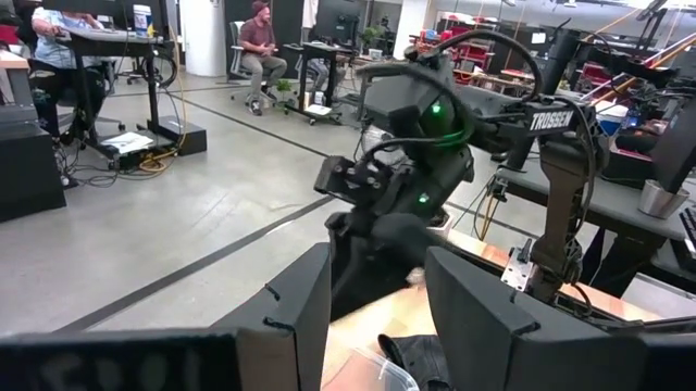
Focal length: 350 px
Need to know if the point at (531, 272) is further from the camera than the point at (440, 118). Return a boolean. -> true
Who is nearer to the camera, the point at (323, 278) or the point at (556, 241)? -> the point at (323, 278)
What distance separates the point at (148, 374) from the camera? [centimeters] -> 3.6 cm
